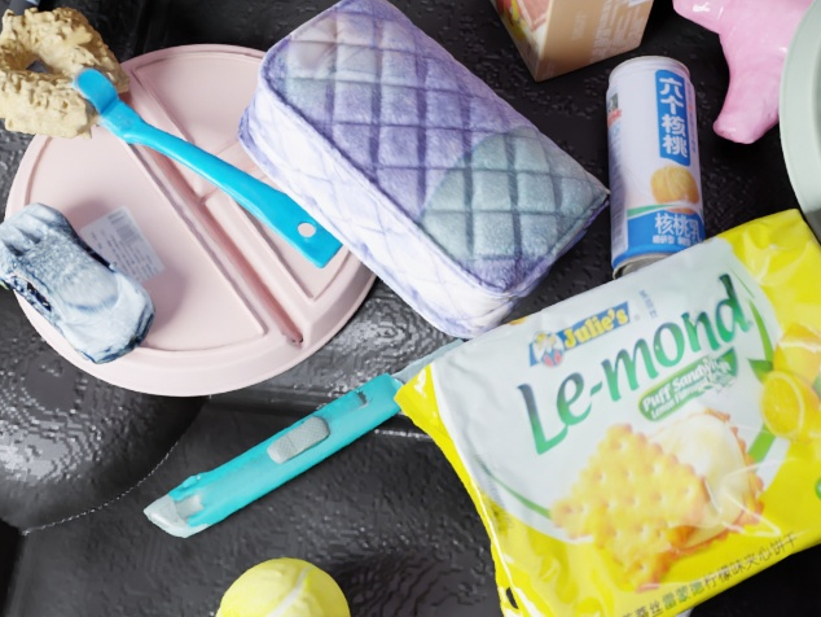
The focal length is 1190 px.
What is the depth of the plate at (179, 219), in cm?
70.0
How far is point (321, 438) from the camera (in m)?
0.635
